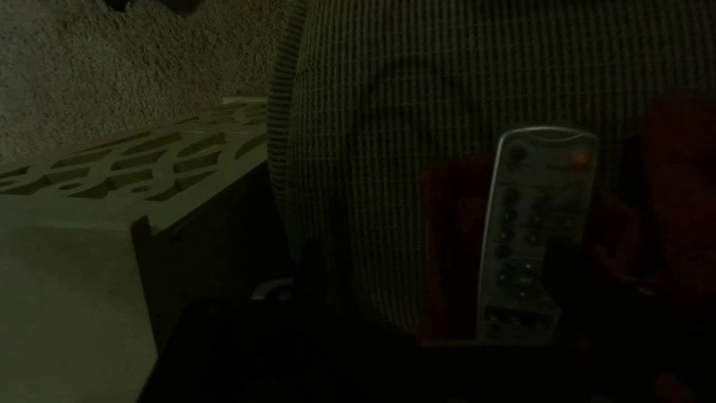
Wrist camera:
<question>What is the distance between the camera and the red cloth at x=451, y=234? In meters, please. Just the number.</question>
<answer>0.227</answer>
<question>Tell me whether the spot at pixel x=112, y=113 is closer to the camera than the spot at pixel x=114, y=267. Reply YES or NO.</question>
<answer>NO</answer>
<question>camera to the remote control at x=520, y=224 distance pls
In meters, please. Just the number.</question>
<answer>0.213</answer>
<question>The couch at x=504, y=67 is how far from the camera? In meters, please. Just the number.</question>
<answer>0.232</answer>
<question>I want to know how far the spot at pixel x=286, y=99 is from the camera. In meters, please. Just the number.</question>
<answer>0.297</answer>
